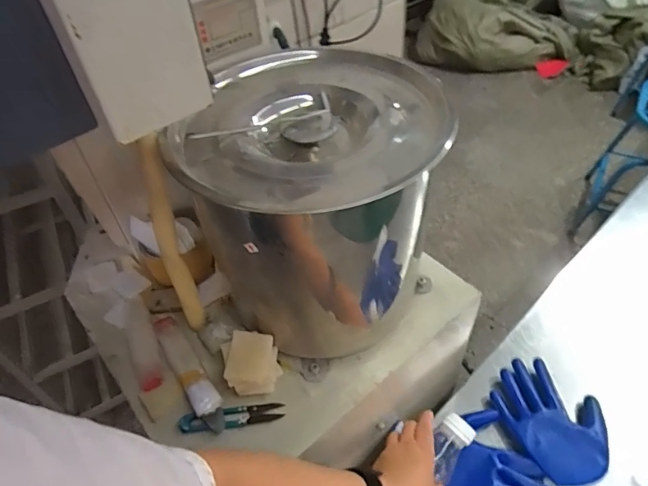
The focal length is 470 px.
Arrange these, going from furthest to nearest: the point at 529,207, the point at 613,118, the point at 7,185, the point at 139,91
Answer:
1. the point at 613,118
2. the point at 529,207
3. the point at 7,185
4. the point at 139,91

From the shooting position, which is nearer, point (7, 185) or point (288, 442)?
point (288, 442)

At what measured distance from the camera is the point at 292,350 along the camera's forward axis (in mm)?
532

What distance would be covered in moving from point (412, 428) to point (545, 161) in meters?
1.90

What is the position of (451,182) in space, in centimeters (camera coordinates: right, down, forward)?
(59.7, -28.2, 221.3)

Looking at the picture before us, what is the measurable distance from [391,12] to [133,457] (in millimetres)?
1127

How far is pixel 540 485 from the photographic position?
1.882 ft

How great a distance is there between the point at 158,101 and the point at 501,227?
1772 millimetres

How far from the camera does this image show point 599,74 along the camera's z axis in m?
2.36

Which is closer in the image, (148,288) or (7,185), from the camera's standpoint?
(148,288)

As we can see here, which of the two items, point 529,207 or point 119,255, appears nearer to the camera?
point 119,255

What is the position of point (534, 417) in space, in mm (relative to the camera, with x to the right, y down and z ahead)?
(278, 230, 624)

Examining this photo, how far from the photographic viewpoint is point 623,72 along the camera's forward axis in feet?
7.59

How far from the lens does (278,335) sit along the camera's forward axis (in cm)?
53.0

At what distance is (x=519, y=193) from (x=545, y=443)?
1545 mm

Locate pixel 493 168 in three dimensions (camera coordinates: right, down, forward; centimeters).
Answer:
(76.9, -33.7, 214.6)

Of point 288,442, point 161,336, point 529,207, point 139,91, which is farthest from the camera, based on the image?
point 529,207

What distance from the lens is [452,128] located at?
39.2cm

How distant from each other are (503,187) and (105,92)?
1.98 metres

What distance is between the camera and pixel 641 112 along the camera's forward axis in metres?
1.58

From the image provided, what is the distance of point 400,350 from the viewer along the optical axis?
54.3cm

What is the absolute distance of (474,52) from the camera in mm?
2473

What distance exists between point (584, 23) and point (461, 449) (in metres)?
2.53
